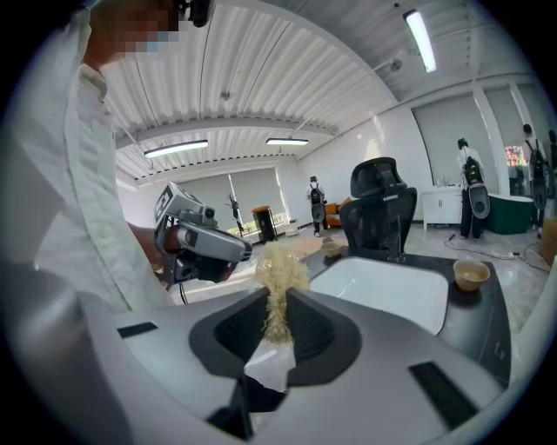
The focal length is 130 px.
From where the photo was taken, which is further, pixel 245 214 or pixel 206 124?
pixel 245 214

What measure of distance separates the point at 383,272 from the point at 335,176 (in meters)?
3.807

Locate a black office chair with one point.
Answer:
(380,204)

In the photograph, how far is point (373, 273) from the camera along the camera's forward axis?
415 millimetres

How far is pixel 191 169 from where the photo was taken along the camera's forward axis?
305.6 cm

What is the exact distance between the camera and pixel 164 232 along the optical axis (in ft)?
0.487

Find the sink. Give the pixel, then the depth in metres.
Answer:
(392,291), 0.305 metres

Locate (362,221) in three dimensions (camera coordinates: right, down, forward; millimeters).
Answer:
(435, -11, 632)

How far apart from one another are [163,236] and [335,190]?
417.2cm

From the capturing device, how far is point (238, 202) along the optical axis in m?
3.809

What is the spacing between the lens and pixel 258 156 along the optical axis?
392.8 centimetres

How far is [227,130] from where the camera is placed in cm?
220.9

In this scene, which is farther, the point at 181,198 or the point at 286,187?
the point at 286,187

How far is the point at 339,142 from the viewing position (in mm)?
3179

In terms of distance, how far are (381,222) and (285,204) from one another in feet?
12.770

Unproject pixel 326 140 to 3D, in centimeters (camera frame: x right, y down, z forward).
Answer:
(138.3, -249.4, 343.5)

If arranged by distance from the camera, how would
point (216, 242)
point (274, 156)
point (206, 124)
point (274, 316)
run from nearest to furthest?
point (274, 316)
point (216, 242)
point (206, 124)
point (274, 156)

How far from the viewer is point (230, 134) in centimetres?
236.3

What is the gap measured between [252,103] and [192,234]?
8.240 feet

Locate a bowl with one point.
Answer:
(470, 275)
